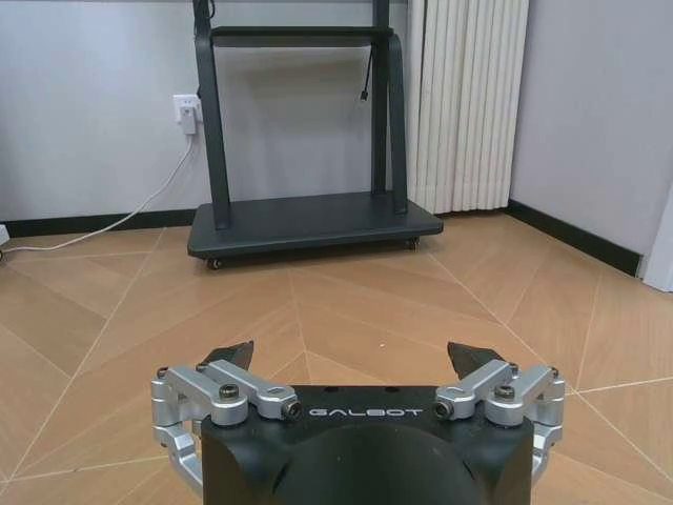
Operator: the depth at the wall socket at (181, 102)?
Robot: The depth is 130.8 centimetres.
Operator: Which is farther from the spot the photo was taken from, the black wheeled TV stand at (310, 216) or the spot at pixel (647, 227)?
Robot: It's the black wheeled TV stand at (310, 216).
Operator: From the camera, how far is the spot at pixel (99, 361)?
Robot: It's about 73.3 centimetres away.
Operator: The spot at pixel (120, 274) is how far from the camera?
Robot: That's 108.7 centimetres.
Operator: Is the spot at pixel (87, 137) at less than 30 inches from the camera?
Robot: no
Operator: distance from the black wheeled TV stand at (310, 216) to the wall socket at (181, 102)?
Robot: Just about 56.2 centimetres.
